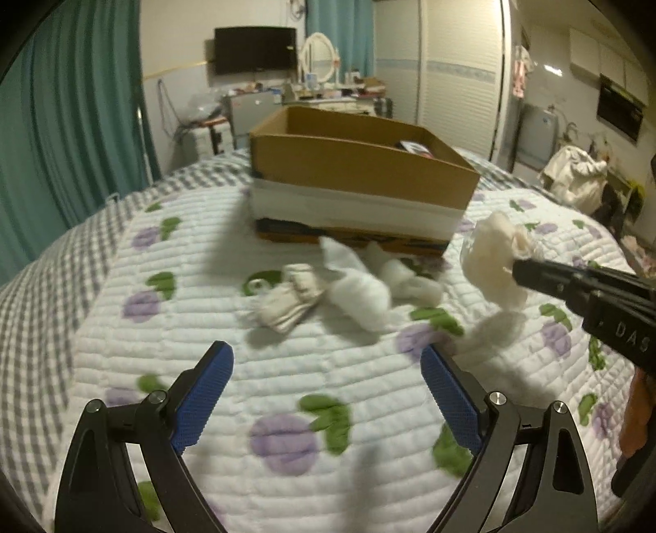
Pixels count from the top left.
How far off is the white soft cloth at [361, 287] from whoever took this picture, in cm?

18.1 centimeters

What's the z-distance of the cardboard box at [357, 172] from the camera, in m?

0.198 meters

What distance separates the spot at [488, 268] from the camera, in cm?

13.9 centimeters

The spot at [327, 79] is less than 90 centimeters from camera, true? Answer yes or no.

no

